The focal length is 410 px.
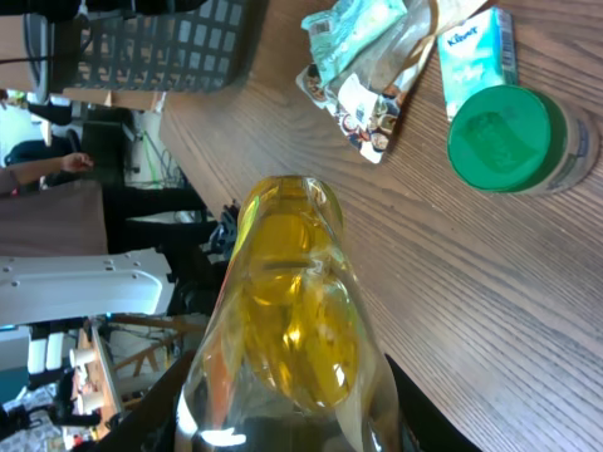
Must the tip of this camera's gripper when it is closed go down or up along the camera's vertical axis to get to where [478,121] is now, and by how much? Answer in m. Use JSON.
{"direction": "up", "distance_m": 0.101}

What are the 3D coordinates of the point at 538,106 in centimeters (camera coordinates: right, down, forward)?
(13.4, -6.8, 23.0)

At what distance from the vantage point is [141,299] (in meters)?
0.464

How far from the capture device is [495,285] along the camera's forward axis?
1.105 feet

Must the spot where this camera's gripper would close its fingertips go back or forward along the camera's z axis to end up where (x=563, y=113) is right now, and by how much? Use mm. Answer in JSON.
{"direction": "forward", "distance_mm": 144}

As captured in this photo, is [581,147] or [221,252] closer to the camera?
[581,147]

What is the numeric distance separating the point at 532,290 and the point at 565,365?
2.26 inches

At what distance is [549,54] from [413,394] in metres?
0.321

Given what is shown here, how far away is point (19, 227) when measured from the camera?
1224mm

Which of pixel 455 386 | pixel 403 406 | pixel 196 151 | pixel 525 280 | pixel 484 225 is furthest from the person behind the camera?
pixel 196 151

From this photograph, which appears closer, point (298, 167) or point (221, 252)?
point (298, 167)

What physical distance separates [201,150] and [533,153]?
65.2 centimetres

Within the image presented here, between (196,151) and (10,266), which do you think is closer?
(10,266)

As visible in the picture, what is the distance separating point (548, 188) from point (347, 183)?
0.236 meters

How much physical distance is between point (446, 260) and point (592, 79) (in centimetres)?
17.6

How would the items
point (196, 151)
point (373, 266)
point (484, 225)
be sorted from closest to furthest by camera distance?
1. point (484, 225)
2. point (373, 266)
3. point (196, 151)

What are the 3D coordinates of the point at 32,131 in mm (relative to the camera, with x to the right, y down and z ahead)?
(-2403, -845, 3574)

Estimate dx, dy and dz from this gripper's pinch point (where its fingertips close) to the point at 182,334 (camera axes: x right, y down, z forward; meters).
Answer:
(-0.886, 0.777, 2.933)

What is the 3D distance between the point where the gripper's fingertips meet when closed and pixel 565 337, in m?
0.284

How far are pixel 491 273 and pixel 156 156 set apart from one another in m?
3.393

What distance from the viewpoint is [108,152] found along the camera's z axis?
3658mm

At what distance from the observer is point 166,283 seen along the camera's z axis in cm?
47.6

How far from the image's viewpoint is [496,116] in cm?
24.8

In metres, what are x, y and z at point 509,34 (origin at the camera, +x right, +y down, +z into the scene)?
(0.160, -0.147, 0.311)

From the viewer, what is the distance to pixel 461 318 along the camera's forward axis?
0.363 m

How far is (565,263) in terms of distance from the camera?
0.968ft

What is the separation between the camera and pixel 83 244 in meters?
1.309
